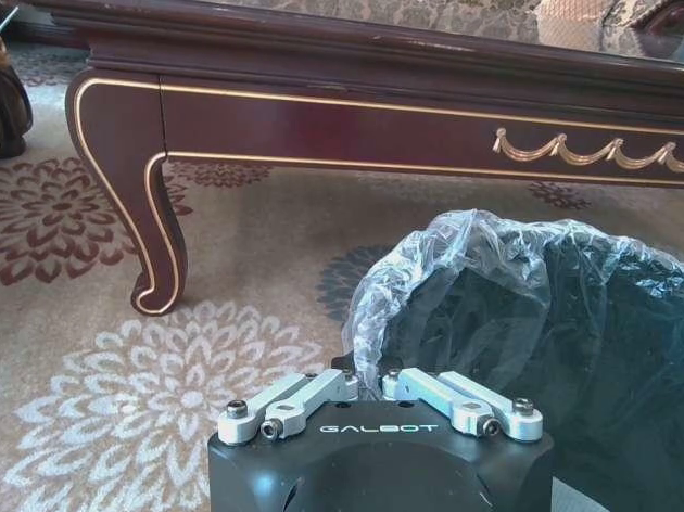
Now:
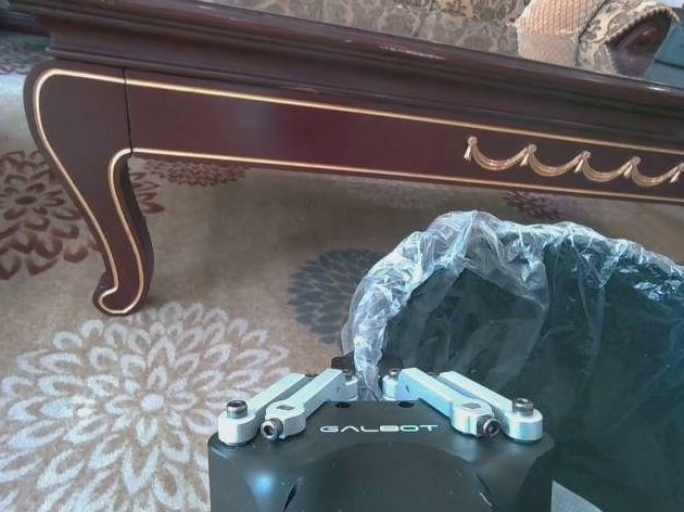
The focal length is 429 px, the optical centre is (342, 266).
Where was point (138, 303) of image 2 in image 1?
[173, 303]
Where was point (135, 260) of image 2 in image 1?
[170, 261]
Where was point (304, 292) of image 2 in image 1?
[333, 288]
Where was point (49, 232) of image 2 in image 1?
[85, 237]
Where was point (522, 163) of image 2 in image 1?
[552, 152]
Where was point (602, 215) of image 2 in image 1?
[631, 203]
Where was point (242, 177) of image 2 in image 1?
[266, 177]
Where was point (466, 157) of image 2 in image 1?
[495, 149]
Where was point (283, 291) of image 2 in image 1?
[313, 288]
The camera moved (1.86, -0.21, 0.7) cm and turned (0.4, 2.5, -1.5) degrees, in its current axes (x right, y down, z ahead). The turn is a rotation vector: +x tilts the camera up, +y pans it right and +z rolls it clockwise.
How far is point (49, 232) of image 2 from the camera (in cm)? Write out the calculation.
Same point in image 1: (85, 237)
Lens distortion: small
With the camera's turn undone = (85, 237) rotated by (-0.4, -2.5, 1.5) degrees = (60, 232)
Shift in x = 60 - 49 = 11 px
Pixels from centre = 60 - 342 = -282 px
Depth = (focal length * move right - pixels from centre * move ahead) / shift = (429 * 1.86 - (-282) * 0.7) / 11 = (797.94 - (-197.4)) / 11 = 995.34 / 11 = 90.5 cm
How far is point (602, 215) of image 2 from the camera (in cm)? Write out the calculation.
Same point in image 1: (631, 203)
Lens distortion: small
With the camera's turn undone = (631, 203) rotated by (-0.4, -2.5, 1.5) degrees = (606, 215)
Shift in x = 606 - 602 = 4 px, too small to triangulate
Depth: about 147.0 cm
